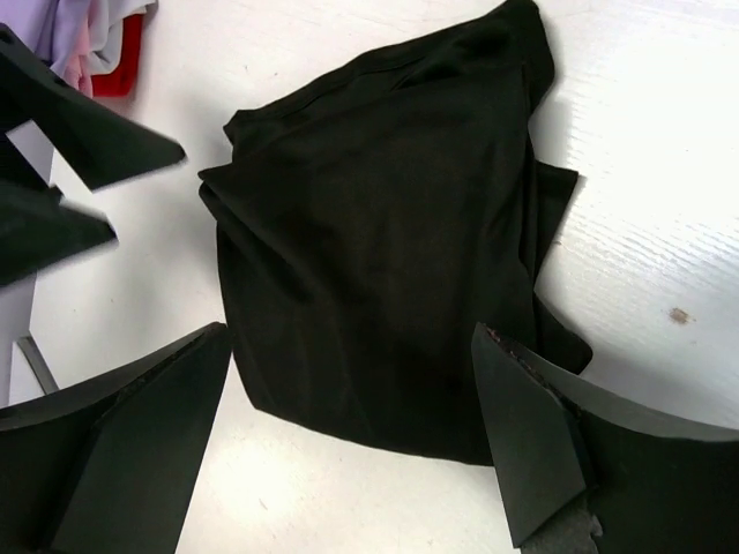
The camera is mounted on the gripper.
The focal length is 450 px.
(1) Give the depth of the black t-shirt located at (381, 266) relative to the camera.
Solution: Maybe 0.233 m.
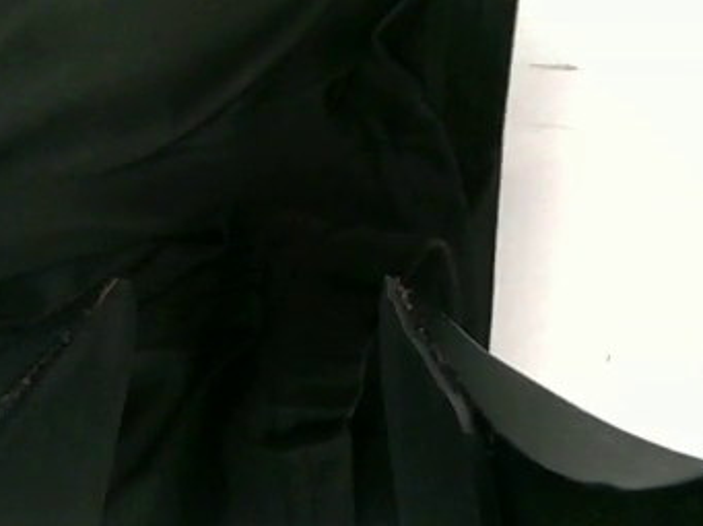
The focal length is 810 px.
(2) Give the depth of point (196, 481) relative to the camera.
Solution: Maybe 0.203 m.
